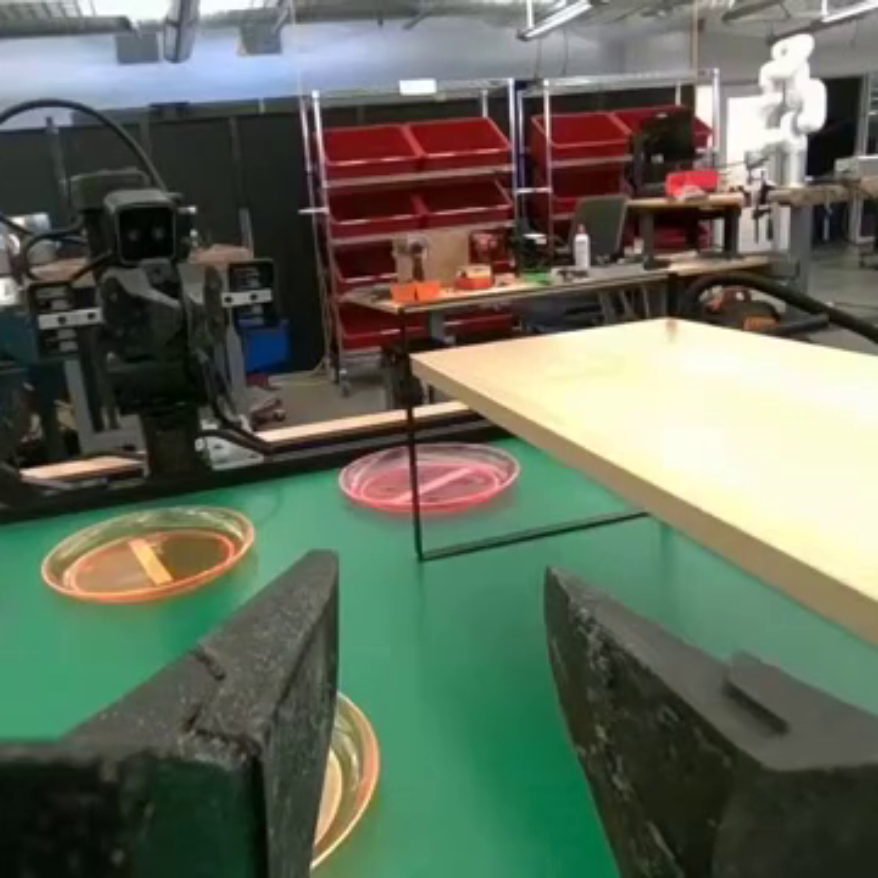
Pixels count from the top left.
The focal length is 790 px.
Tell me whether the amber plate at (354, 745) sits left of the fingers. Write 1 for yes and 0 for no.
1
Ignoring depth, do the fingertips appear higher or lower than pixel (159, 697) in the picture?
higher
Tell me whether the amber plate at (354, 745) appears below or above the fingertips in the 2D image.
below
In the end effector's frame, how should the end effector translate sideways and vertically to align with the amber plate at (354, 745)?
1.1 cm to the left, 20.0 cm down
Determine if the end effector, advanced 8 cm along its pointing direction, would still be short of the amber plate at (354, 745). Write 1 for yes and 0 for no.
1
